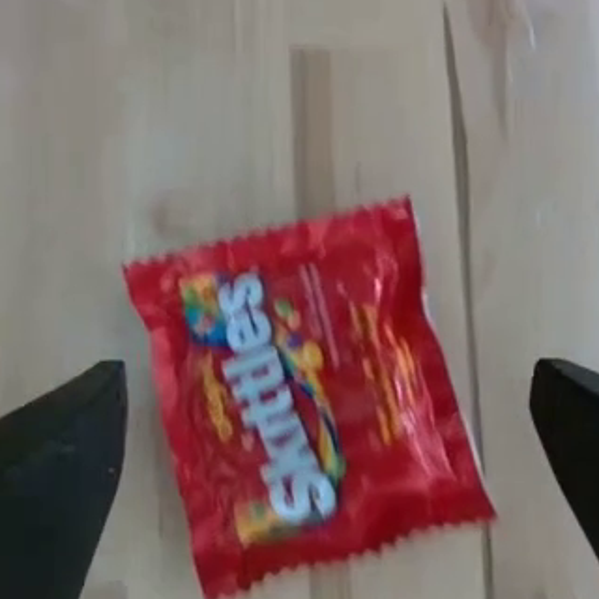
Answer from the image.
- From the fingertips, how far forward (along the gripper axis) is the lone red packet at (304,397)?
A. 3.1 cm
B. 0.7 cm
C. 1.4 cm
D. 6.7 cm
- A
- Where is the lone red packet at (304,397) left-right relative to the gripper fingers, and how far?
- left: 0.7 cm
